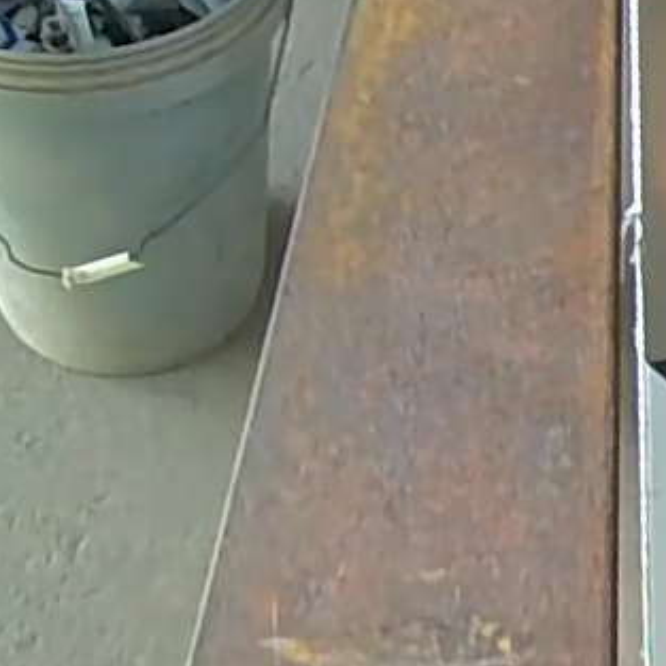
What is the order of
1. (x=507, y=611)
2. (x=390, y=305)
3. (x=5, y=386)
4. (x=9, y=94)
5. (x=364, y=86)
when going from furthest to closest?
1. (x=5, y=386)
2. (x=9, y=94)
3. (x=364, y=86)
4. (x=390, y=305)
5. (x=507, y=611)

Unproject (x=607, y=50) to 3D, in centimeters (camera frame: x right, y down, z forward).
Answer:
(3.6, -3.7, 15.4)

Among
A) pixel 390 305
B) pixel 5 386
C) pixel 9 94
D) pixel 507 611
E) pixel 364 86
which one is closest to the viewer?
pixel 507 611

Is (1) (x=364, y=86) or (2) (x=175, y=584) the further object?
(2) (x=175, y=584)

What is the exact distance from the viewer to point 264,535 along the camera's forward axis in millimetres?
113

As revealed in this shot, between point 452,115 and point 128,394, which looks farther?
point 128,394

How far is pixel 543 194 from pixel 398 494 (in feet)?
0.14

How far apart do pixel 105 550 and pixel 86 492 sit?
0.227 feet

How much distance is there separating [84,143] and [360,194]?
29.87 inches

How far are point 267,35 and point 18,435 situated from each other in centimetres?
43.0

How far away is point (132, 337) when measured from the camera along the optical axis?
109.8cm

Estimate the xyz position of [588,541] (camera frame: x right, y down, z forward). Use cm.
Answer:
(2.4, 1.9, 11.0)

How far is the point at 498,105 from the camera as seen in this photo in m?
0.15

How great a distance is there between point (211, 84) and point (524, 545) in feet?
2.56

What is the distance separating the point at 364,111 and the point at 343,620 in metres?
0.07

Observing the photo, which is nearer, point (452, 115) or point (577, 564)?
point (577, 564)

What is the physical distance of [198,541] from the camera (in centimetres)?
101.3

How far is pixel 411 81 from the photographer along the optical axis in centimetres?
15.2

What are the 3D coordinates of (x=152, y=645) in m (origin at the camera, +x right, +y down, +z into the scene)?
(-0.142, 0.247, 0.950)

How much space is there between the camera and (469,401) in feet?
0.40

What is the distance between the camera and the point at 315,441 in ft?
0.39

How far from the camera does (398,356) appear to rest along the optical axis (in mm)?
125

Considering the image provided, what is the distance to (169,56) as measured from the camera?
819 millimetres
